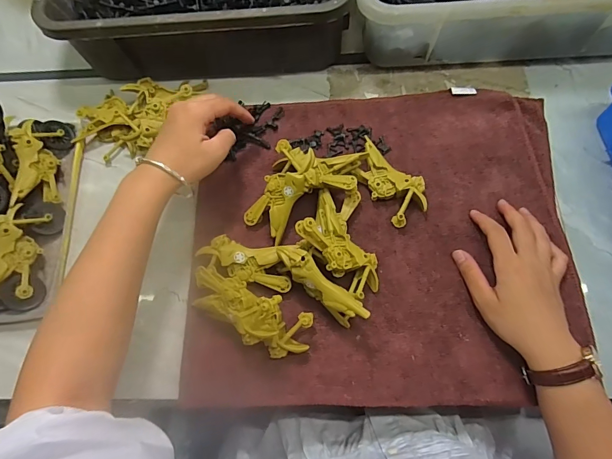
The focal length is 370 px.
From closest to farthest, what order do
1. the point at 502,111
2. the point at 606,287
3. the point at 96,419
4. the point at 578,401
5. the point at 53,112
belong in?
the point at 96,419 < the point at 578,401 < the point at 606,287 < the point at 502,111 < the point at 53,112

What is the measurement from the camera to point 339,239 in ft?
1.21

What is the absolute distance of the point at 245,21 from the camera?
0.39 meters

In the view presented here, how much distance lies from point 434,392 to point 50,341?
32.4cm

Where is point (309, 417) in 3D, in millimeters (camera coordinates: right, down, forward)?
(5, 221, 435)

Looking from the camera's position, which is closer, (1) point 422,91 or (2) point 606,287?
(2) point 606,287

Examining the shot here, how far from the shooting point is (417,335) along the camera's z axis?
36.6 centimetres

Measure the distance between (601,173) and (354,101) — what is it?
29.1cm

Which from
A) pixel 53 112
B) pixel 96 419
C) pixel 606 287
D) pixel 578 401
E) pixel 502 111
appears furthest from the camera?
pixel 53 112

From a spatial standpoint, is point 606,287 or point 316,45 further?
point 316,45

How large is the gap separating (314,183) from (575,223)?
0.924 ft

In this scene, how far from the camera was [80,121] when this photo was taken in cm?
45.8

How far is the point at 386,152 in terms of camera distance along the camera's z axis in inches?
16.84

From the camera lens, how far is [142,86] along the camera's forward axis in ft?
1.47

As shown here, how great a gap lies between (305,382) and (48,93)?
1.629 ft

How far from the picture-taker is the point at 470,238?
391 millimetres

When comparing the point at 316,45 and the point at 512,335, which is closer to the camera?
the point at 512,335

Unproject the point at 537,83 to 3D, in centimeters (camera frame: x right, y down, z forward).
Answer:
(28.3, -17.9, 45.3)

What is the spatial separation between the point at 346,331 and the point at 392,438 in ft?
0.38

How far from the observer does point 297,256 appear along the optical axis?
34.9cm

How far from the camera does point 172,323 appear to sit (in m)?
0.39

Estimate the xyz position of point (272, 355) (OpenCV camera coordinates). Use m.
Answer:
(-0.033, 0.121, 0.355)

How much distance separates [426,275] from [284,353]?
0.17 metres
